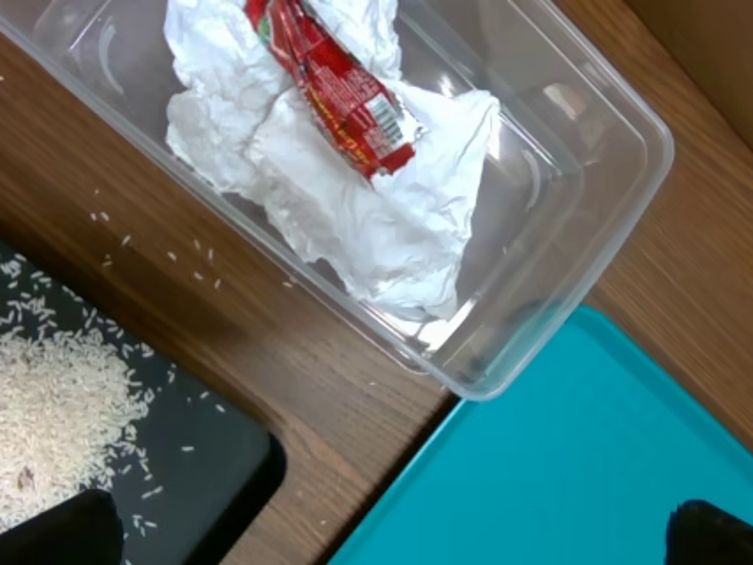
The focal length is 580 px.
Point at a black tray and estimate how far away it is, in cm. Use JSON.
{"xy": [210, 461], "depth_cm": 37.1}
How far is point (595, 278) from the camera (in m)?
0.306
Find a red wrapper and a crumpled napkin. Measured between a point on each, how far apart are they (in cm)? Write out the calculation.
Red wrapper: at (339, 89), depth ≈ 33.8 cm
Crumpled napkin: at (344, 168), depth ≈ 35.6 cm
Offset in the image plane ≈ 4.3 cm
Depth offset = 35.6 − 33.8 = 1.8 cm
Straight-line distance = √(offset in the image plane² + depth offset²) = √(4.3² + 1.8²) = 4.7 cm
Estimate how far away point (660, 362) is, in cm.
44.4
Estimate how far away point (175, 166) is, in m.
0.339
